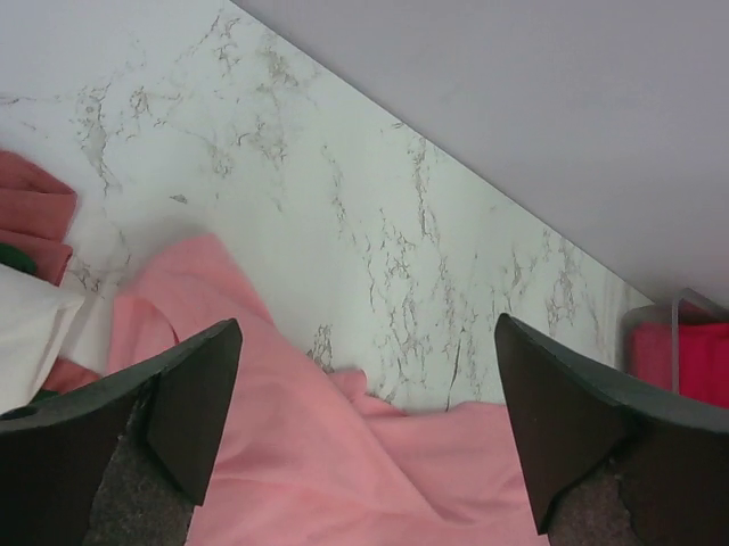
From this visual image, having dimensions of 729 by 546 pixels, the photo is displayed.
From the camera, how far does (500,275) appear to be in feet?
1.656

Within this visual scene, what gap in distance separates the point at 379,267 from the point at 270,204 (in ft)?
0.378

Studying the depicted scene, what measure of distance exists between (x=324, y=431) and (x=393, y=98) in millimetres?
308

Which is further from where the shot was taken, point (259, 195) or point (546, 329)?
point (546, 329)

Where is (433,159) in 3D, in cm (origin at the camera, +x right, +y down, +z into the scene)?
(6.5, -12.1, 46.6)

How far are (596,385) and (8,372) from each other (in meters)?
0.246

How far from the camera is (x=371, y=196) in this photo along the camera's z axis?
41.5cm

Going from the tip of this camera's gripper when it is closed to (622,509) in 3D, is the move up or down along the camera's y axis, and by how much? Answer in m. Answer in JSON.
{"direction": "down", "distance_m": 0.021}

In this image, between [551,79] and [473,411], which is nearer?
[551,79]

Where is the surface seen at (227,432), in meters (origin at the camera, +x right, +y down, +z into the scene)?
(-0.103, 0.113, 0.318)

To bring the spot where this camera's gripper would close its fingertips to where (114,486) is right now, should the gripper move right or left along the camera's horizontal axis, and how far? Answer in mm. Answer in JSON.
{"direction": "left", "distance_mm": 43}

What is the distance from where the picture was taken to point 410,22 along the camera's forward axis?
340 mm

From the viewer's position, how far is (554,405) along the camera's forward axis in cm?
10.3

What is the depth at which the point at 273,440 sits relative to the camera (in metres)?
0.337

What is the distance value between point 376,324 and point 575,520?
0.312 meters

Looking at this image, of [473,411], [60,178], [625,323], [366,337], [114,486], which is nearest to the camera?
[114,486]

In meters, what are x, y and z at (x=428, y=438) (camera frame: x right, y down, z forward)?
(0.055, 0.154, 0.421)

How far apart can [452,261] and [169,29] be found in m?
0.320

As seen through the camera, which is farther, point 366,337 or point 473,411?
point 473,411

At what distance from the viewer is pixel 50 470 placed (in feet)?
0.202

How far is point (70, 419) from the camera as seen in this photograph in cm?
6.9

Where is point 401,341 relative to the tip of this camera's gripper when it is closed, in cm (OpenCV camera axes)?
(3.0, 4.3, 26.6)

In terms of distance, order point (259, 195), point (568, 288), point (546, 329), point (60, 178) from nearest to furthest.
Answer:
point (60, 178) → point (259, 195) → point (546, 329) → point (568, 288)

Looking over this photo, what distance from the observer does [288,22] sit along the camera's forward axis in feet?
1.204

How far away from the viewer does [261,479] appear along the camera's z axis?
328mm

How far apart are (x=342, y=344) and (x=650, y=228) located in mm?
392

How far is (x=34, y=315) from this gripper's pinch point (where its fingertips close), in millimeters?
173
